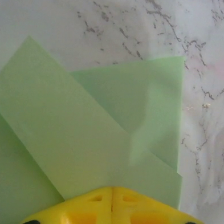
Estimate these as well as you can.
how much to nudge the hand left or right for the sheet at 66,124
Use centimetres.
1.5 cm to the left.
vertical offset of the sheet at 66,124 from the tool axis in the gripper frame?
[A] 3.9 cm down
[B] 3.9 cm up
B
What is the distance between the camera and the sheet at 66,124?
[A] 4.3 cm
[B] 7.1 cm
B
